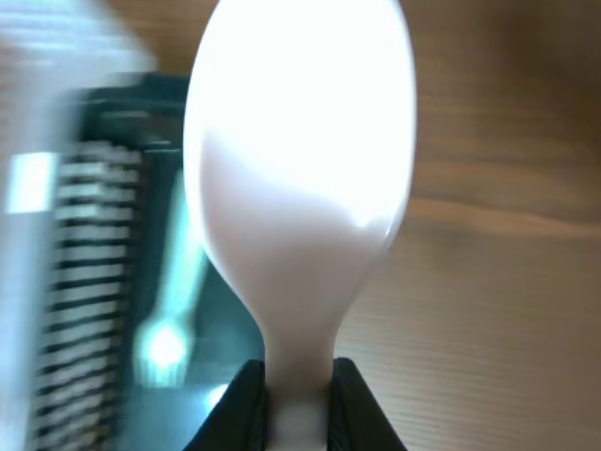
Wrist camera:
In this picture, how far from the camera is point <146, 193>?
(A) 31.0 cm
(B) 21.1 cm
A

In this picture, how far from the camera is point <153, 392>?
(A) 31.2 cm
(B) 14.2 cm
(C) 6.5 cm
(D) 68.1 cm
A

In this picture, how far from the camera is point <483, 7>?
(A) 29.0 cm
(B) 16.5 cm
A

